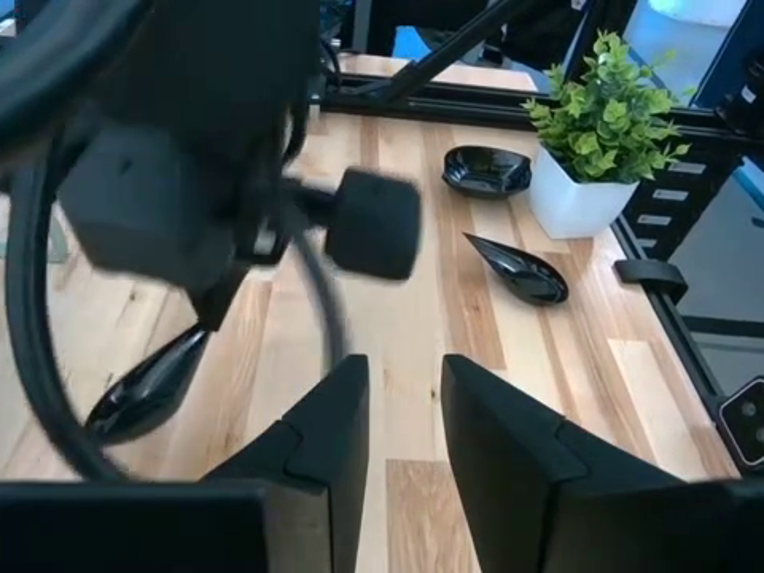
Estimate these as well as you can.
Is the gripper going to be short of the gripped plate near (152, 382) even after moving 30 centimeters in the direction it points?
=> no
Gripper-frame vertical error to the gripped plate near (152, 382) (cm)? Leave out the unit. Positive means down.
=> 8.7
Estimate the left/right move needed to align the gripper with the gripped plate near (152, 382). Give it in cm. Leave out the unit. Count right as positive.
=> -12.5
